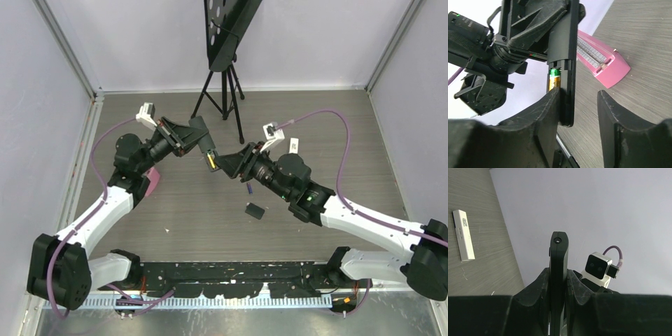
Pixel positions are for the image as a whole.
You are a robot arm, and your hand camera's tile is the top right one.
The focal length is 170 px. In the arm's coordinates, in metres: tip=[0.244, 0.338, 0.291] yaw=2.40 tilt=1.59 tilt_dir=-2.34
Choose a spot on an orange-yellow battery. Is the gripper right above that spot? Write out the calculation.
Orange-yellow battery: at (554, 79)
Where the gripper would land: (578, 93)
Offset right in the picture: about -0.012 m
Offset up in the picture: about 0.011 m
Picture right, in the arm's axes = (cos(yaw), sin(yaw)) = (cos(2.40), sin(2.40)) = (-0.737, 0.675)
Picture up, in the arm's axes = (-sin(yaw), cos(yaw)) = (-0.675, -0.737)
Move = offset right * picture right + offset up * picture up = -0.012 * (-0.737, 0.675) + 0.011 * (-0.675, -0.737) = (0.001, -0.016) m
New position = tip + move = (0.244, 0.338) + (0.001, -0.016) = (0.245, 0.322) m
Length of the move = sqrt(0.001^2 + (-0.016)^2) = 0.016 m
Lined up (within 0.02 m)? 0.016 < 0.02, so yes
